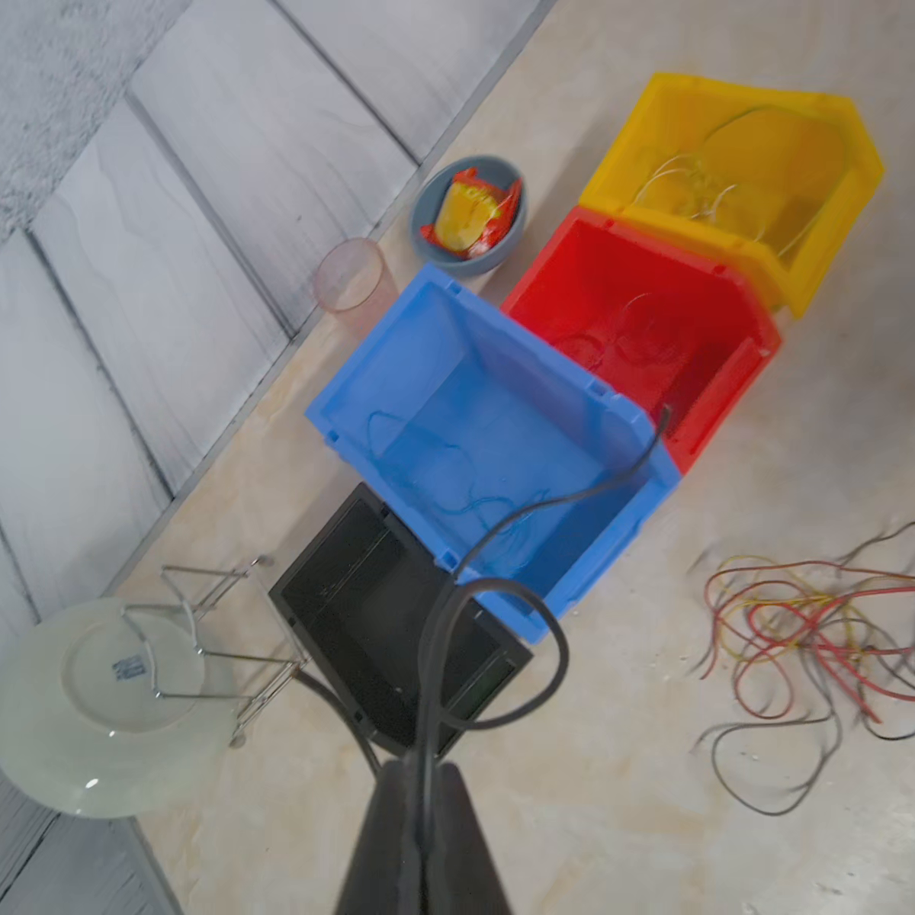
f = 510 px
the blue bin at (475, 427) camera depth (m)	0.47
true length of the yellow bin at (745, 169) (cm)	18
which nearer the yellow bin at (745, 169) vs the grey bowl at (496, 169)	yellow bin
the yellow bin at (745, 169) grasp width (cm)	12
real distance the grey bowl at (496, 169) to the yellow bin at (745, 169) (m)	0.20
